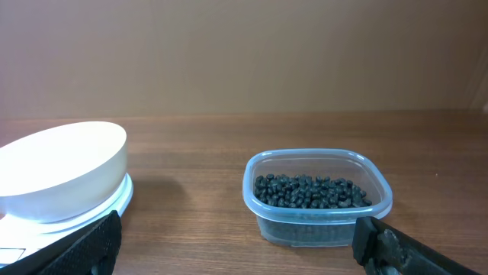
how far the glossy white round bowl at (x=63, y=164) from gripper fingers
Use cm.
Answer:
38.8 cm
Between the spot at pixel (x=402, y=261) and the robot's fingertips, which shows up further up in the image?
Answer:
the robot's fingertips
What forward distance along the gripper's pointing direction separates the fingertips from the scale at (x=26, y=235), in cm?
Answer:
14.5 cm
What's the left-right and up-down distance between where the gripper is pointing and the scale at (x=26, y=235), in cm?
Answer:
left by 25.9 cm, then down by 15.9 cm
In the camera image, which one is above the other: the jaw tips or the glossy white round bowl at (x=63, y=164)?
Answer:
the glossy white round bowl at (x=63, y=164)
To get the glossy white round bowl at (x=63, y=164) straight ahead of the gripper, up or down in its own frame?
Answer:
down
